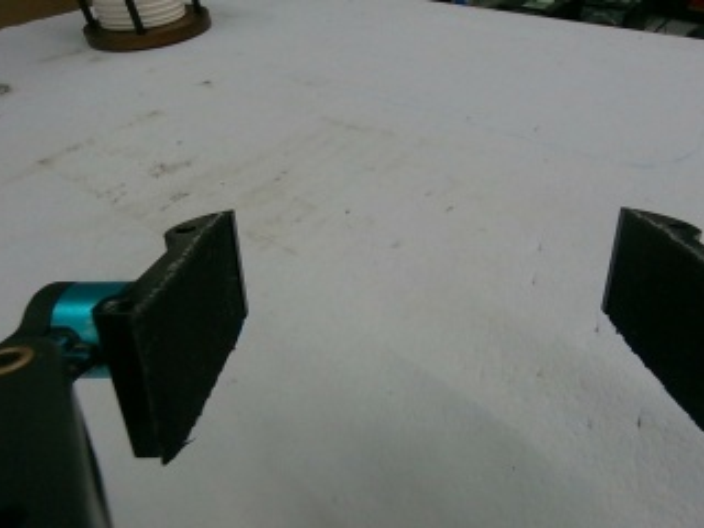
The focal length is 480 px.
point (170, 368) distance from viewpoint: 79 millimetres.
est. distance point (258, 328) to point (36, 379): 103 millimetres.
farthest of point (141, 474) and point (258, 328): Point (258, 328).
